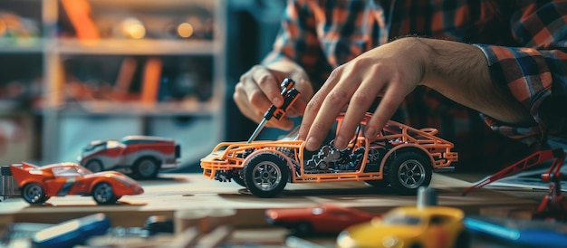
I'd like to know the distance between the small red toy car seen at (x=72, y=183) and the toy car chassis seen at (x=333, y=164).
295 millimetres

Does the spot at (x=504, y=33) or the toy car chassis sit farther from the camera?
The spot at (x=504, y=33)

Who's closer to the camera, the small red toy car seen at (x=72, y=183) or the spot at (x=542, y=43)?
The small red toy car seen at (x=72, y=183)

